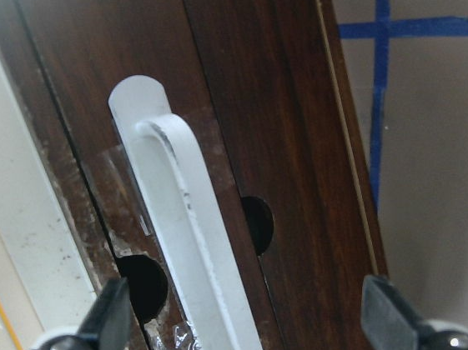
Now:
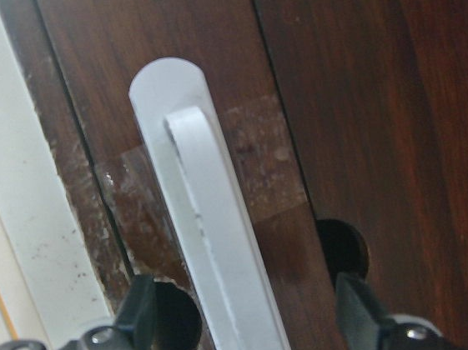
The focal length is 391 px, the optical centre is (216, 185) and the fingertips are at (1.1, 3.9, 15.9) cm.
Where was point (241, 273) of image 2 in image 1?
[217, 233]
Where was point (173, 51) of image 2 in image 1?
[139, 69]
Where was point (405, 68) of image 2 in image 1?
[288, 89]
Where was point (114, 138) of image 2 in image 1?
[96, 139]
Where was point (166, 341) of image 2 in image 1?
[140, 302]
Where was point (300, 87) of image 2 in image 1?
[227, 101]
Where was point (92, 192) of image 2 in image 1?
[79, 185]
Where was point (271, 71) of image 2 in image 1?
[207, 88]
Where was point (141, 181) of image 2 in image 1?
[119, 173]
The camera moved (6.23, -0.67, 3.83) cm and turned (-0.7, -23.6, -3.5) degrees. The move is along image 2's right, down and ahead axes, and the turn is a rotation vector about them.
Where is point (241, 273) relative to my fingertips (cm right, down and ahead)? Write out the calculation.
Match in image 1: (217, 233)
Lens distortion: small
With the camera's turn undone = (217, 233) rotated by (0.7, 23.6, 3.5) degrees = (385, 237)
Shift in x = 385 - 241 = 144 px
Pixels from centre = 385 - 216 = 169 px
Depth = (focal length * move right - pixels from centre * move ahead) / shift = (391 * 6.23 - 169 * 3.83) / 144 = (2435.93 - 647.27) / 144 = 1788.66 / 144 = 12.4 cm
Right of the camera = (x - centre x) * depth / focal length = (241 - 216) * 12.4 / 391 = 0.8 cm
Down from the camera = (y - centre y) * depth / focal length = (273 - 185) * 12.4 / 391 = 2.8 cm
From the fingertips = (right, down, depth) - fingertips = (0.8, 2.8, 12.4) - (1.1, 3.9, 15.9) = (-0.3, -1.1, -3.5) cm
Between the fingers? maybe
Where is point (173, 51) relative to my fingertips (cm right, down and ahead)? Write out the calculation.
Match in image 1: (139, 69)
Lens distortion: small
With the camera's turn undone = (139, 69) rotated by (0.7, 23.6, 3.5) degrees = (310, 63)
Shift in x = 310 - 173 = 137 px
Pixels from centre = 310 - 216 = 94 px
Depth = (focal length * move right - pixels from centre * move ahead) / shift = (391 * 6.23 - 94 * 3.83) / 137 = (2435.93 - 360.02) / 137 = 2075.91 / 137 = 15.2 cm
Right of the camera = (x - centre x) * depth / focal length = (173 - 216) * 15.2 / 391 = -1.7 cm
Down from the camera = (y - centre y) * depth / focal length = (51 - 185) * 15.2 / 391 = -5.2 cm
From the fingertips = (right, down, depth) - fingertips = (-1.7, -5.2, 15.2) - (1.1, 3.9, 15.9) = (-2.8, -9.1, -0.7) cm
Between the fingers? no
